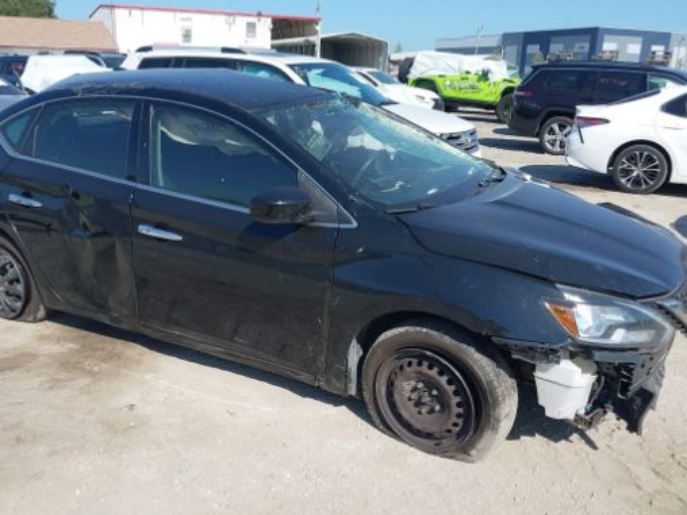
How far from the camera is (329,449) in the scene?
342cm

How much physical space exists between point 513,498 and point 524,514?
0.11 m

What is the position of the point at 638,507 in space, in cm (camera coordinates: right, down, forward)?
(130, 110, 308)

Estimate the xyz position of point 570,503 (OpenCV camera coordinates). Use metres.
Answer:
(1.00, 1.09, 3.09)

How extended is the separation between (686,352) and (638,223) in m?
1.31

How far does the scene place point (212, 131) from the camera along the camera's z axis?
12.1ft

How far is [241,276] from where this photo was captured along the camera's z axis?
11.6ft

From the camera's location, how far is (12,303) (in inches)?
184

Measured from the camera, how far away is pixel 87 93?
4152mm

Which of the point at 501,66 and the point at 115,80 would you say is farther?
the point at 501,66

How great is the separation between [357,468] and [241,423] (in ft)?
2.31

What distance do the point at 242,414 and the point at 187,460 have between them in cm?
47

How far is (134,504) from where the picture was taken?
297 cm

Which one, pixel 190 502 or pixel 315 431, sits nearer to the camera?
pixel 190 502

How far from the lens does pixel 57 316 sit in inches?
194

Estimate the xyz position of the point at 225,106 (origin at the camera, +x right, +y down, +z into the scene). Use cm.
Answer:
(-64, -82, 370)

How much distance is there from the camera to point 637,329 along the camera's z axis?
2996 millimetres

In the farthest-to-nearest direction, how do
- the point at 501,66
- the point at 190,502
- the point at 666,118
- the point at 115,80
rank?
the point at 501,66, the point at 666,118, the point at 115,80, the point at 190,502

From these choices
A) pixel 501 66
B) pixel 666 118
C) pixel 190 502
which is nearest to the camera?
pixel 190 502

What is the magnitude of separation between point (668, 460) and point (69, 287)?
3.51 meters

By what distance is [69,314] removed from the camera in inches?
185

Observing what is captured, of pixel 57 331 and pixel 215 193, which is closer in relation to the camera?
pixel 215 193

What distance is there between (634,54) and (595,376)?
258ft
